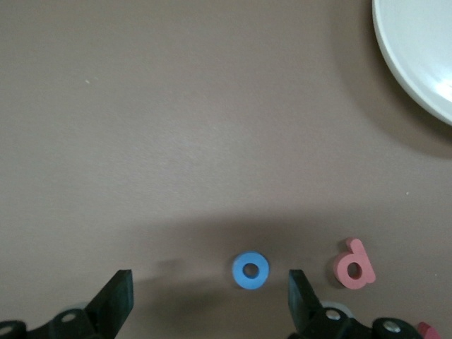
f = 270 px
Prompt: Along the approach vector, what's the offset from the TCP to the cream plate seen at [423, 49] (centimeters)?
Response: The cream plate seen at [423, 49] is 5.6 centimeters ahead.

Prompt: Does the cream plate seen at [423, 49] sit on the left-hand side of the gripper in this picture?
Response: no

